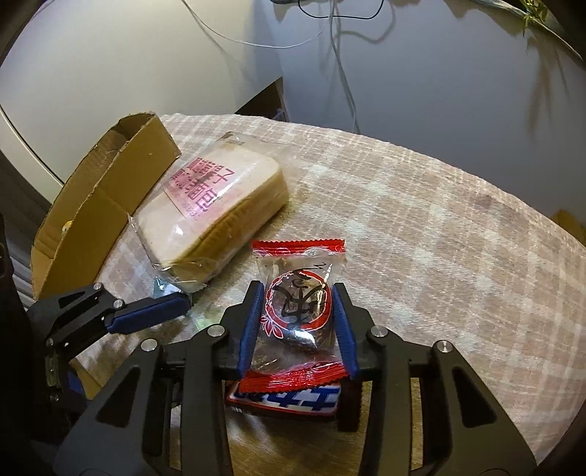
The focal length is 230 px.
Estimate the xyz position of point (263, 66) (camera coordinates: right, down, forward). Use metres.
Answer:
(-0.086, -0.464, 0.502)

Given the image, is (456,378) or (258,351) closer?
(456,378)

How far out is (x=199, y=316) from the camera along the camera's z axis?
0.444ft

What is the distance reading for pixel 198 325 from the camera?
0.13m

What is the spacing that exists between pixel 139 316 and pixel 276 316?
0.278 ft

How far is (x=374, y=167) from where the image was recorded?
165 millimetres

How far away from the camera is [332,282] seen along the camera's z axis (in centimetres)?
11.1

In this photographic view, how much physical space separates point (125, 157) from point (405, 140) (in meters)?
0.63

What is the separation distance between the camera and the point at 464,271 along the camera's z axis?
0.11 meters

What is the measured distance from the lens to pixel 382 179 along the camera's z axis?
0.16 metres

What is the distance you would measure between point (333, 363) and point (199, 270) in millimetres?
89

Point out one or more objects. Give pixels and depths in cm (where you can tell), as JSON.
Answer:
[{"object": "counter", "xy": [440, 238], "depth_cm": 12.6}, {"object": "red-ended clear snack packet", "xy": [297, 311]}, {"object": "blue-and-white chocolate bar", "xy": [284, 401], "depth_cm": 8.4}]

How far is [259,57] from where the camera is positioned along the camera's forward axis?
474 millimetres

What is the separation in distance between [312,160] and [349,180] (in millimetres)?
38

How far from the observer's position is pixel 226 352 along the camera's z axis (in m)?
0.07

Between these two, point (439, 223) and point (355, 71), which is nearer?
point (439, 223)

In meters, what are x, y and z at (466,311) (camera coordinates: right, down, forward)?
(0.103, 0.048, 0.100)
